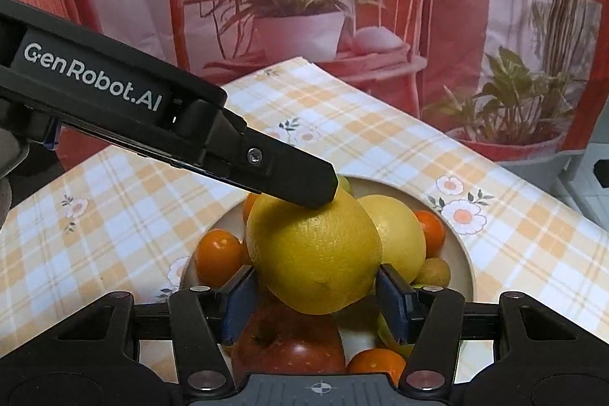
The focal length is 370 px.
the lemon located at <318, 259> physical width (centimetres)	4.9
nearer to lens (the red apple located at <279, 340> / the beige plate located at <357, 320>)	red apple
